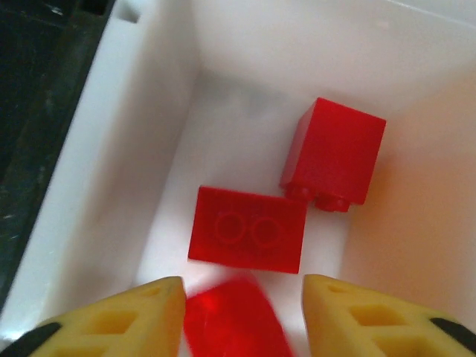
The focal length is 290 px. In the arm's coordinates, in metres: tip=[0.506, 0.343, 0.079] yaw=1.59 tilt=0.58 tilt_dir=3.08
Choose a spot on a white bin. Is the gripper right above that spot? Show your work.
White bin: pixel (141, 134)
Spot straight below the gripper: (240, 274)
Gap right in the image ≈ -0.032 m
Gap up in the image ≈ 0.050 m
Image right, in the arm's axes = (cos(yaw), sin(yaw)) = (cos(1.59), sin(1.59)) = (-0.019, 1.000)
Image up, in the arm's axes = (-sin(yaw), cos(yaw)) = (-1.000, -0.019)
Move = gap right · image right + gap up · image up = -0.032 · (-0.019, 1.000) + 0.050 · (-1.000, -0.019) = (-0.049, -0.033) m
Target = tip + move = (0.506, 0.343) + (-0.049, -0.033) = (0.457, 0.310) m
Length of the move = √((-0.049)² + (-0.033)²) = 0.059 m
Lined up (within 0.02 m)? 0.059 ≥ 0.02, so no
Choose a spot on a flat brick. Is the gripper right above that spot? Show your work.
Flat brick: pixel (248, 229)
Spot straight below the gripper: (240, 274)
Gap right in the image ≈ 0.003 m
Gap up in the image ≈ 0.018 m
Image right, in the arm's axes = (cos(yaw), sin(yaw)) = (cos(1.59), sin(1.59)) = (-0.019, 1.000)
Image up, in the arm's axes = (-sin(yaw), cos(yaw)) = (-1.000, -0.019)
Move = gap right · image right + gap up · image up = 0.003 · (-0.019, 1.000) + 0.018 · (-1.000, -0.019) = (-0.018, 0.003) m
Target = tip + move = (0.506, 0.343) + (-0.018, 0.003) = (0.488, 0.346) m
Length of the move = √((-0.018)² + 0.003²) = 0.018 m
Lined up (within 0.02 m)? 0.018 < 0.02, so yes
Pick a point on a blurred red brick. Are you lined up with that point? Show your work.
Blurred red brick: pixel (234, 320)
Spot straight below the gripper: (240, 274)
Gap right in the image ≈ -0.002 m
Gap up in the image ≈ -0.019 m
Image right, in the arm's axes = (cos(yaw), sin(yaw)) = (cos(1.59), sin(1.59)) = (-0.019, 1.000)
Image up, in the arm's axes = (-sin(yaw), cos(yaw)) = (-1.000, -0.019)
Move = gap right · image right + gap up · image up = -0.002 · (-0.019, 1.000) + (-0.019) · (-1.000, -0.019) = (0.019, -0.002) m
Target = tip + move = (0.506, 0.343) + (0.019, -0.002) = (0.525, 0.341) m
Length of the move = √(0.019² + (-0.002)²) = 0.019 m
Lined up (within 0.02 m)? 0.019 < 0.02, so yes
